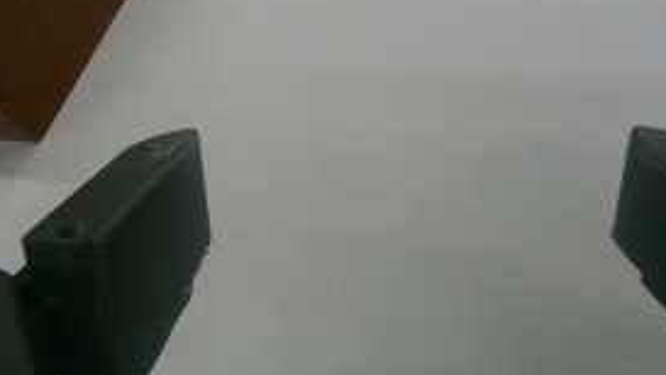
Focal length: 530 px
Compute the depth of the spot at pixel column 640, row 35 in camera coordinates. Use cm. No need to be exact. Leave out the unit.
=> 16
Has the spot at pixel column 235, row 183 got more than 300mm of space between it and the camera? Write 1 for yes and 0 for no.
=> 0
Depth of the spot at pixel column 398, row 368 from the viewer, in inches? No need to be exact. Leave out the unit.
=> 5
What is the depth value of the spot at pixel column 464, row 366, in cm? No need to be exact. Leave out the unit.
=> 12
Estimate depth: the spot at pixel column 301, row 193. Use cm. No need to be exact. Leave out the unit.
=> 16
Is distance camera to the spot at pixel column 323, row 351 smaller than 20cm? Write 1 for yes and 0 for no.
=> 1
